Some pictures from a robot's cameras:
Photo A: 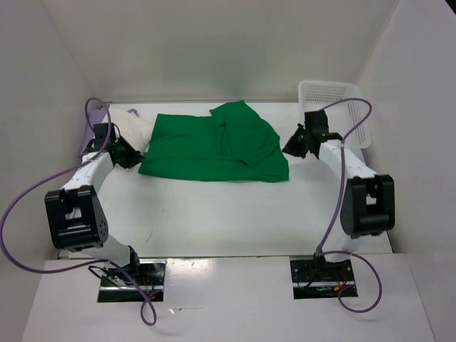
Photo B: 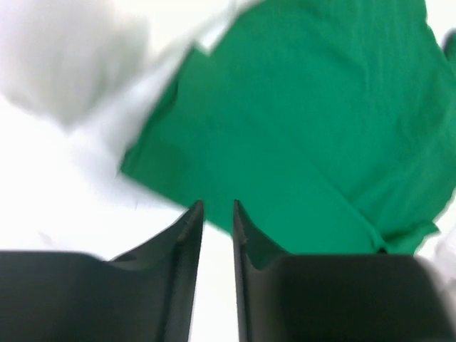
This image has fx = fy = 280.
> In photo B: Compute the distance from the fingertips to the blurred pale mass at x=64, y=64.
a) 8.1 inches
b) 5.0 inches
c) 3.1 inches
b
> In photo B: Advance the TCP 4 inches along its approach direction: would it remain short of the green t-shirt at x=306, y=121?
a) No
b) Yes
b
